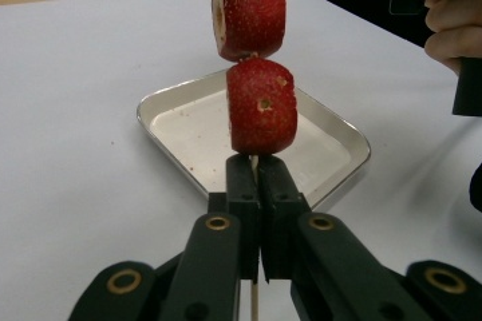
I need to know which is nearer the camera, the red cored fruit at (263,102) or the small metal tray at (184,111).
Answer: red cored fruit
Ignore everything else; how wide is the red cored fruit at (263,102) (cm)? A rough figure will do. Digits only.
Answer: 2
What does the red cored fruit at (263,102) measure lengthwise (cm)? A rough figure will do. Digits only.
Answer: 3
